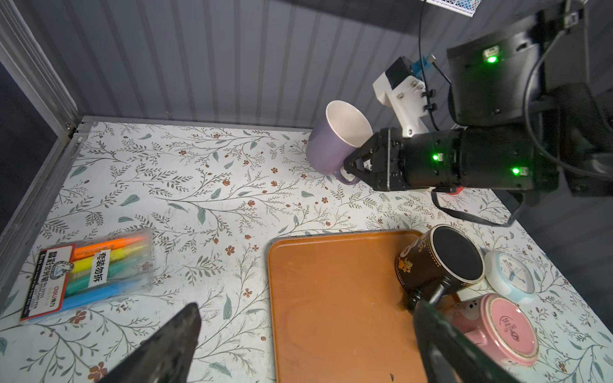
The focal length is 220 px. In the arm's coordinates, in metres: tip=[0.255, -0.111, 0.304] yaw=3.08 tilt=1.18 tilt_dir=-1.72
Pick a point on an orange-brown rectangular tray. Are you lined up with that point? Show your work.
Orange-brown rectangular tray: pixel (343, 334)
Going straight down, the gripper lands at: (262, 366)
Offset right in the picture ≈ 0.129 m
Offset up in the picture ≈ 0.040 m
Picture right, in the arm's axes = (cos(yaw), sin(yaw)) = (cos(3.08), sin(3.08)) = (-0.998, 0.062)
Picture up, in the arm's axes = (-sin(yaw), cos(yaw)) = (-0.062, -0.998)
Move = offset right * picture right + offset up * picture up = 0.129 * (-0.998, 0.062) + 0.040 * (-0.062, -0.998) = (-0.131, -0.032) m
Target = tip + move = (0.255, -0.111) + (-0.131, -0.032) = (0.124, -0.143) m
Distance to move = sqrt((-0.131)^2 + (-0.032)^2) = 0.135 m
Lined up (within 0.02 m)? 0.135 >= 0.02, so no
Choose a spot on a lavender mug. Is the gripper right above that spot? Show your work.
Lavender mug: pixel (324, 156)
Going straight down, the gripper lands at: (262, 366)
Offset right in the picture ≈ 0.056 m
Offset up in the picture ≈ 0.236 m
Picture right, in the arm's axes = (cos(yaw), sin(yaw)) = (cos(3.08), sin(3.08)) = (-0.998, 0.062)
Picture up, in the arm's axes = (-sin(yaw), cos(yaw)) = (-0.062, -0.998)
Move = offset right * picture right + offset up * picture up = 0.056 * (-0.998, 0.062) + 0.236 * (-0.062, -0.998) = (-0.071, -0.232) m
Target = tip + move = (0.255, -0.111) + (-0.071, -0.232) = (0.184, -0.343) m
Distance to move = sqrt((-0.071)^2 + (-0.232)^2) = 0.243 m
Lined up (within 0.02 m)? 0.243 >= 0.02, so no
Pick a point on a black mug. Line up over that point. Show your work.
Black mug: pixel (439, 264)
Going straight down, the gripper lands at: (262, 366)
Offset right in the picture ≈ 0.264 m
Offset up in the picture ≈ 0.119 m
Picture right, in the arm's axes = (cos(yaw), sin(yaw)) = (cos(3.08), sin(3.08)) = (-0.998, 0.062)
Picture up, in the arm's axes = (-sin(yaw), cos(yaw)) = (-0.062, -0.998)
Move = offset right * picture right + offset up * picture up = 0.264 * (-0.998, 0.062) + 0.119 * (-0.062, -0.998) = (-0.271, -0.102) m
Target = tip + move = (0.255, -0.111) + (-0.271, -0.102) = (-0.016, -0.213) m
Distance to move = sqrt((-0.271)^2 + (-0.102)^2) = 0.290 m
Lined up already (within 0.02 m)? 0.290 >= 0.02, so no
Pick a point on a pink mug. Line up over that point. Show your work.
Pink mug: pixel (488, 318)
Going straight down, the gripper lands at: (262, 366)
Offset right in the picture ≈ 0.308 m
Offset up in the picture ≈ 0.046 m
Picture right, in the arm's axes = (cos(yaw), sin(yaw)) = (cos(3.08), sin(3.08)) = (-0.998, 0.062)
Picture up, in the arm's axes = (-sin(yaw), cos(yaw)) = (-0.062, -0.998)
Move = offset right * picture right + offset up * picture up = 0.308 * (-0.998, 0.062) + 0.046 * (-0.062, -0.998) = (-0.310, -0.027) m
Target = tip + move = (0.255, -0.111) + (-0.310, -0.027) = (-0.055, -0.138) m
Distance to move = sqrt((-0.310)^2 + (-0.027)^2) = 0.311 m
Lined up already (within 0.02 m)? 0.311 >= 0.02, so no
